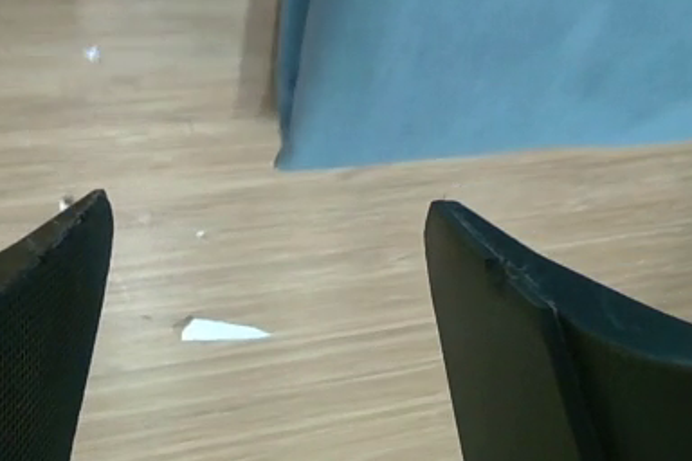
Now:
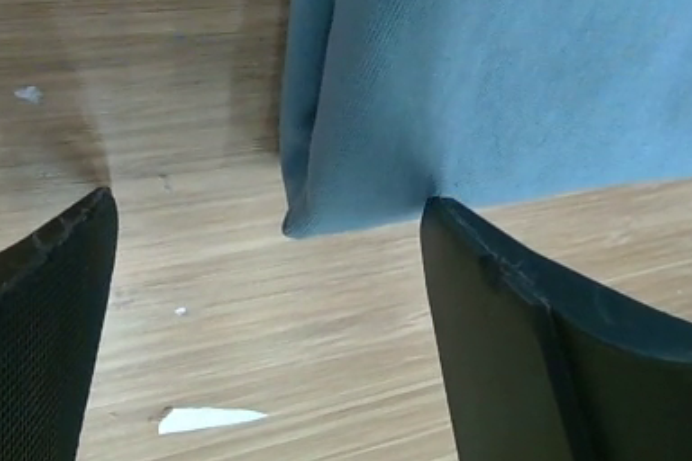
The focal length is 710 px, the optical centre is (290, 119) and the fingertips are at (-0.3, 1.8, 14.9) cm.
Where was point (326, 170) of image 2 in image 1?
[304, 119]
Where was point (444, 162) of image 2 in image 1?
[400, 119]
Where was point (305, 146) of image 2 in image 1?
[290, 101]
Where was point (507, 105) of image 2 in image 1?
[441, 75]
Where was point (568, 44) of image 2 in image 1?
[488, 29]
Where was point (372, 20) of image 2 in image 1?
[334, 7]
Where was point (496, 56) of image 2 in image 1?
[429, 36]
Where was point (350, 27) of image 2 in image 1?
[320, 12]
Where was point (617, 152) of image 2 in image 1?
[541, 119]
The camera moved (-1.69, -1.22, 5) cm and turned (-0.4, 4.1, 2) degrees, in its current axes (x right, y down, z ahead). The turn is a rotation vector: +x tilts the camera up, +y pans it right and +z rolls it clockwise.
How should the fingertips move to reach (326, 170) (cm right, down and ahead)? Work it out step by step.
Match in image 1: (304, 119)
Lens distortion: small
Corrected for the turn = (304, 119) rotated by (0.4, -4.1, -2) degrees = (253, 114)
Disparity in x = 253 − 326 = -73 px
Pixels from centre = 253 − 290 = -37 px
Depth = (focal length × move right − pixels from centre × move ahead) / disparity = (710 × (-1.69) − (-37) × 5) / (-73) = (-1199.9 − (-185)) / (-73) = -1014.9 / (-73) = 13.9 cm
Right of the camera = (x − centre x) × depth / focal length = (326 − 290) × 13.9 / 710 = 0.7 cm
Down from the camera = (y − centre y) × depth / focal length = (170 − 119) × 13.9 / 710 = 1.0 cm
From the fingertips = (right, down, depth) − fingertips = (0.7, 1.0, 13.9) − (-0.3, 1.8, 14.9) = (1.0, -0.8, -1.0) cm
Would the fingertips close on that exact spot? maybe
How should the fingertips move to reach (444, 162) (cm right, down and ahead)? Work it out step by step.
Match in image 1: (400, 119)
Lens distortion: small
Corrected for the turn = (400, 119) rotated by (0.4, -4.1, -2) degrees = (348, 111)
Disparity in x = 348 − 444 = -96 px
Pixels from centre = 348 − 290 = 58 px
Depth = (focal length × move right − pixels from centre × move ahead) / disparity = (710 × (-1.69) − 58 × 5) / (-96) = (-1199.9 − 290) / (-96) = -1489.9 / (-96) = 15.5 cm
Right of the camera = (x − centre x) × depth / focal length = (444 − 290) × 15.5 / 710 = 3.4 cm
Down from the camera = (y − centre y) × depth / focal length = (162 − 119) × 15.5 / 710 = 0.9 cm
From the fingertips = (right, down, depth) − fingertips = (3.4, 0.9, 15.5) − (-0.3, 1.8, 14.9) = (3.7, -0.9, 0.6) cm
Would the fingertips close on that exact spot? maybe
